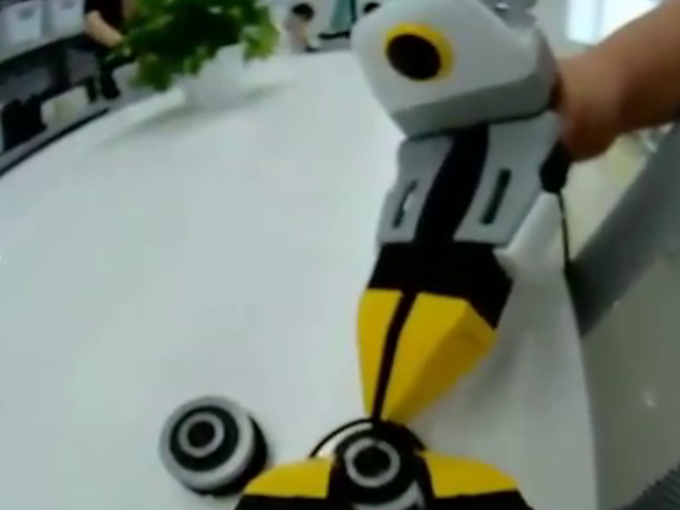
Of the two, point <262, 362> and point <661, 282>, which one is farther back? Point <661, 282>
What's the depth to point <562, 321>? 18.7 centimeters
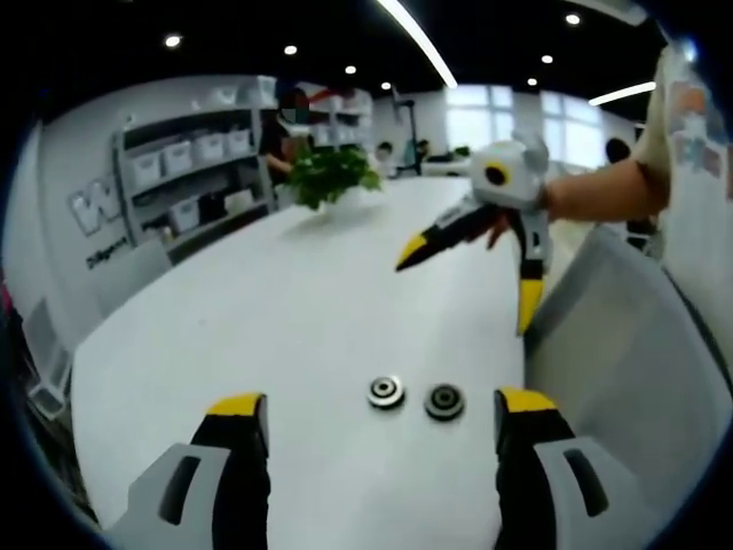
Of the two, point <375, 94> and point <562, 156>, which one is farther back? Point <375, 94>
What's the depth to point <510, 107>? 337.4 centimeters
